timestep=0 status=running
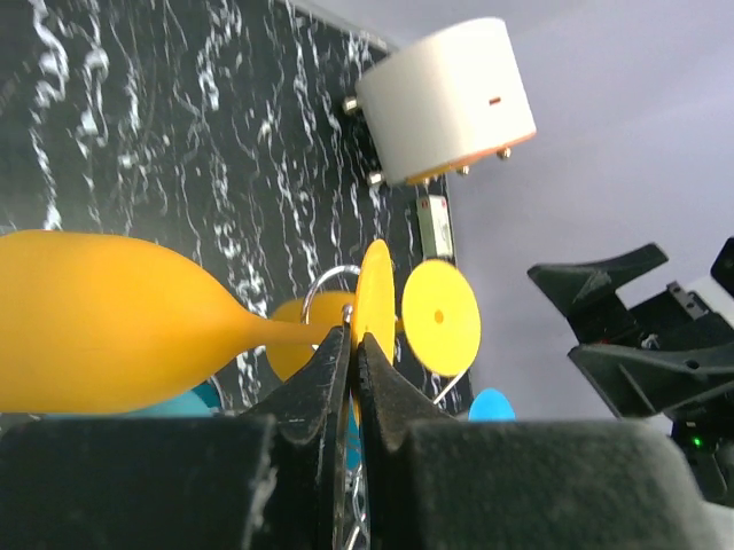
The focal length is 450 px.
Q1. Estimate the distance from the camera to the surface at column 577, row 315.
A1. 16.1 inches

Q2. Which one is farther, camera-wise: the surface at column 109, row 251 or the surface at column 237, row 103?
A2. The surface at column 237, row 103

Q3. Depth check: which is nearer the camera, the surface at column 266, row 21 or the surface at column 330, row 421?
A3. The surface at column 330, row 421

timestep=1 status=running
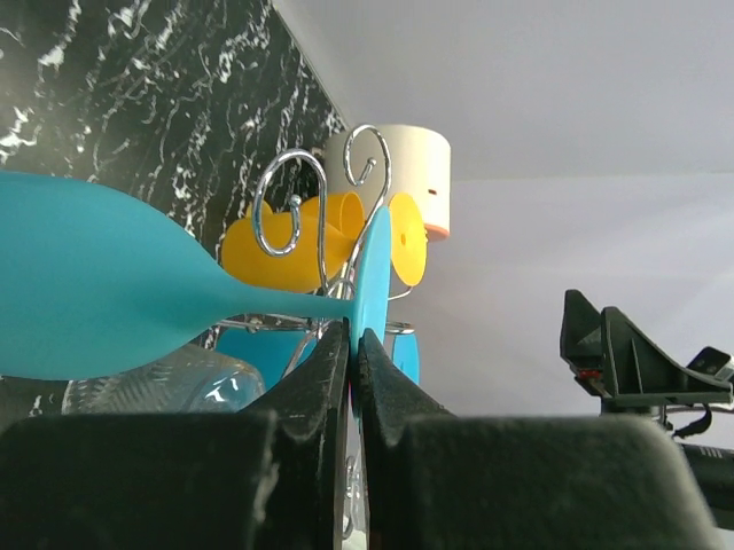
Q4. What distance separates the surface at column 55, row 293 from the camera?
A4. 5.2 inches

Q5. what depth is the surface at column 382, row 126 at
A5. 29.7 inches

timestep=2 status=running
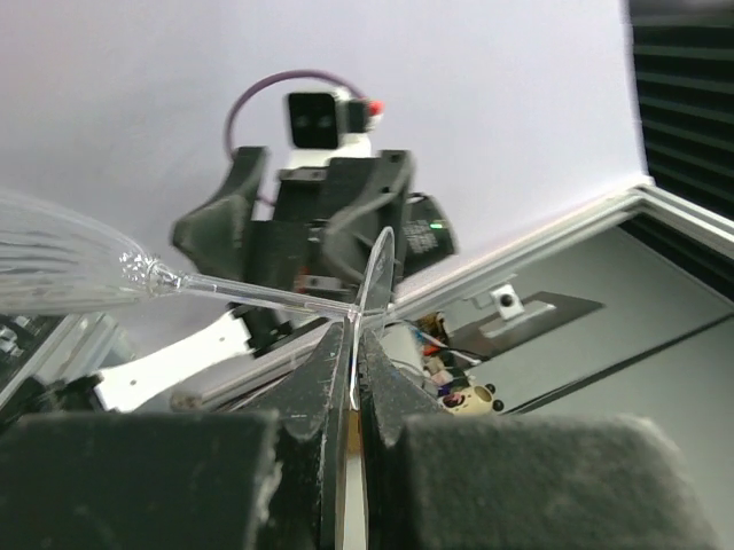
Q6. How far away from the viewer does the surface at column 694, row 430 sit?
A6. 90.8 inches

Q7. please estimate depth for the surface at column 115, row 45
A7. 22.4 inches

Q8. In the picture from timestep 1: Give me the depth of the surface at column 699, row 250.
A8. 32.6 inches

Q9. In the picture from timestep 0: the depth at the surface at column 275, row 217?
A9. 24.2 inches

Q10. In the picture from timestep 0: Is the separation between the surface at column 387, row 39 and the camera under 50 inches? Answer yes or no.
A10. Yes

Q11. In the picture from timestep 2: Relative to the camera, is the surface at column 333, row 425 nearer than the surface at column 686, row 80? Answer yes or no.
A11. Yes

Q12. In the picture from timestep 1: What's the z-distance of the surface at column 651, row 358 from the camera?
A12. 15.7 inches

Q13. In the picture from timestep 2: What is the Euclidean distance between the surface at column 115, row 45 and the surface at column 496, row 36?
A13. 19.6 inches

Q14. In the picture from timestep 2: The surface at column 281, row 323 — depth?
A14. 25.2 inches

